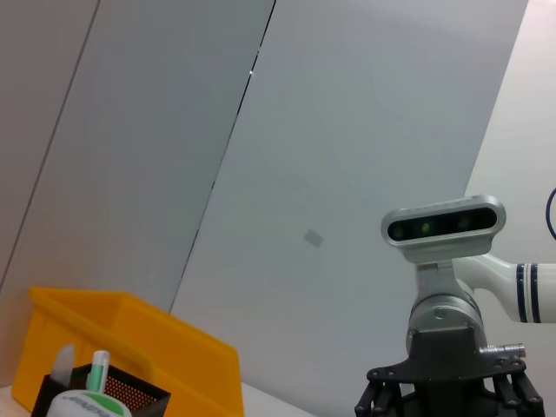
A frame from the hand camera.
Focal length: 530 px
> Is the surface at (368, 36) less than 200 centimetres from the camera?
Yep.
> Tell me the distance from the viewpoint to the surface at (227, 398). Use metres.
0.575 metres.
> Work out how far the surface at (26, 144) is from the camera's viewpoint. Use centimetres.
50.7 centimetres.
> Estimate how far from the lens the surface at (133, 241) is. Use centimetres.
72.8 centimetres.
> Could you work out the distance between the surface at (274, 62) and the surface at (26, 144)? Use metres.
0.518 metres.
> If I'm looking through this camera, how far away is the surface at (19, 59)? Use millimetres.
471 millimetres.
